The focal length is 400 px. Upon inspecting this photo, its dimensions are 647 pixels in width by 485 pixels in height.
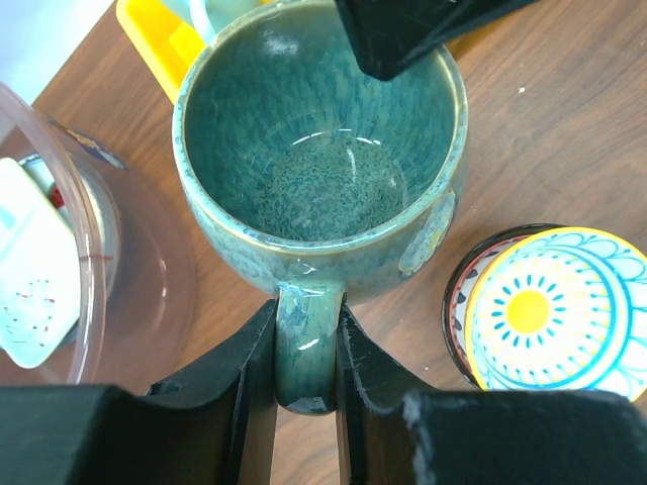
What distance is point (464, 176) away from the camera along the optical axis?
0.428 feet

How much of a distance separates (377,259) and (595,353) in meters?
0.227

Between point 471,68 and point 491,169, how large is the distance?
9.3 cm

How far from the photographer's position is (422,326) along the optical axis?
350 millimetres

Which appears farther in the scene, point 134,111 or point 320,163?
point 134,111

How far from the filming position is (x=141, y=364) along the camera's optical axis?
435 millimetres

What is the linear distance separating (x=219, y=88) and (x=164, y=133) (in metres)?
0.339

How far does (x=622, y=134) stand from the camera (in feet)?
1.019

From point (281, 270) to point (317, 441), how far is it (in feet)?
1.031

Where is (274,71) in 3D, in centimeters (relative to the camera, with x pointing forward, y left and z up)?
(15.3, 2.2, 6.8)

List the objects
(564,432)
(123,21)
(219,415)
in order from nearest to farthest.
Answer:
(564,432)
(219,415)
(123,21)

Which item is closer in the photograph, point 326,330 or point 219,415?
point 219,415

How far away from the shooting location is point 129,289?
444 millimetres

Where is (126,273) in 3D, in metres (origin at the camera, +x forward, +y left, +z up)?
(0.445, 0.231, -0.031)

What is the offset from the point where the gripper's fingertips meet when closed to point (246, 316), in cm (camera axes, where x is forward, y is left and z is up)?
(25.3, 7.7, -4.8)

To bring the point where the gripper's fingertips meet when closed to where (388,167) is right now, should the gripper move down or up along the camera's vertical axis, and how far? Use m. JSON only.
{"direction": "up", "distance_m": 0.059}

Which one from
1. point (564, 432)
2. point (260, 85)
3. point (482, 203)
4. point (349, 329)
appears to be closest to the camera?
point (564, 432)

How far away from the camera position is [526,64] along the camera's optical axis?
0.333 metres

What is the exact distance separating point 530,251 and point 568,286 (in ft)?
0.196

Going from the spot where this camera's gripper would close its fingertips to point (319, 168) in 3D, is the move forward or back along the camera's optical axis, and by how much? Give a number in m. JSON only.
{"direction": "forward", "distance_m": 0.031}

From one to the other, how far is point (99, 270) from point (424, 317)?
25.8 cm

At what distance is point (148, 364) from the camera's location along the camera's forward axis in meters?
0.432

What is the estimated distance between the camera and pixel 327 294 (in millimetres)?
119

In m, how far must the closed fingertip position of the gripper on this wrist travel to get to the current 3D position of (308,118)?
0.086

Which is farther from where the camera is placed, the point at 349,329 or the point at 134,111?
the point at 134,111

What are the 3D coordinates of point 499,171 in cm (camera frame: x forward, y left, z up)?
(33.6, -14.6, 6.4)

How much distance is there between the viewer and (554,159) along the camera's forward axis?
1.063ft
